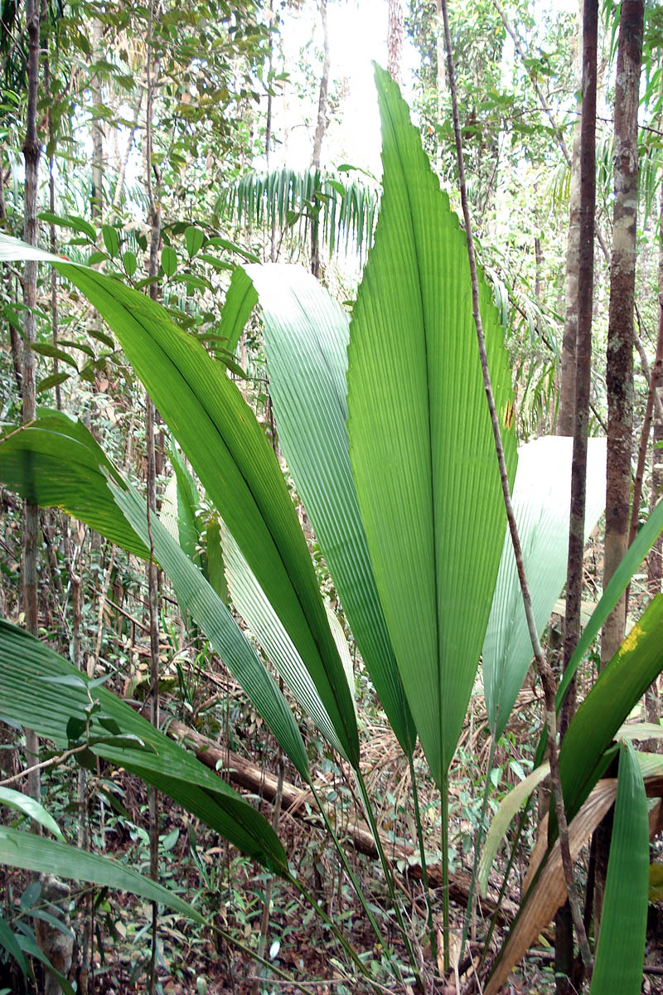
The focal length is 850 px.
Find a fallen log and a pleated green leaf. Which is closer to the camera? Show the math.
Fallen log: pixel (298, 810), depth ≈ 312.9 cm
Pleated green leaf: pixel (428, 437), depth ≈ 167.5 cm
Depths: 167.5 < 312.9
Closer to the camera: pleated green leaf
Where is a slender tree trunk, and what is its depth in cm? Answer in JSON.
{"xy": [152, 467], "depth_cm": 239.9}
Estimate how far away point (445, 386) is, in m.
1.643
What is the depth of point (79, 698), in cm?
164.3
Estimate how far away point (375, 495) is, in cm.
167.9
